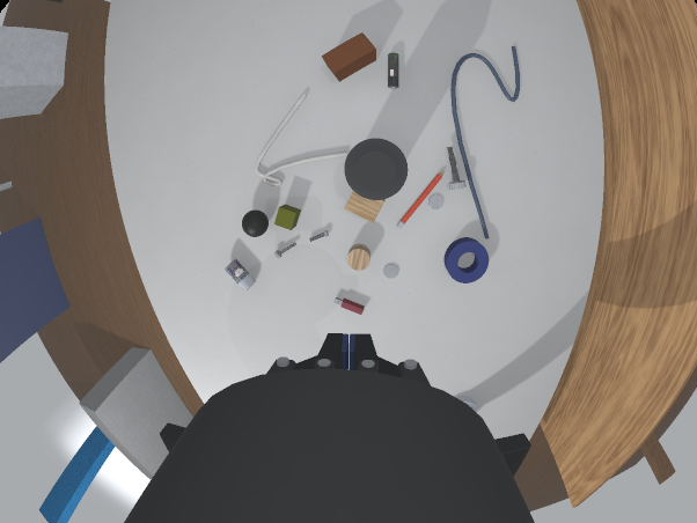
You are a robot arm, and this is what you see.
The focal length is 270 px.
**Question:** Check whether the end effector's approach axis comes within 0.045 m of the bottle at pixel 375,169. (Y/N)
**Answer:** N.

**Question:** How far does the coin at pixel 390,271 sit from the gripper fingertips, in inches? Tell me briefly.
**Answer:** The gap between the jaw tips and the coin at pixel 390,271 is about 11.5 in.

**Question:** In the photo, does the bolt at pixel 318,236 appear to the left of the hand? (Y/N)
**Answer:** Y.

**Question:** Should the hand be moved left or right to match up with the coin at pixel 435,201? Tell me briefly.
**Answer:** To bring the tool in line with the coin at pixel 435,201, nudge it right.

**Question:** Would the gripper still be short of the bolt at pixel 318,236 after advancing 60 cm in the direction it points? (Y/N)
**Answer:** N.

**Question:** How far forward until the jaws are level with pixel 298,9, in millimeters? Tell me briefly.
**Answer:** In the gripper's forward direction, the gap from the tips to pixel 298,9 measures 227 mm.

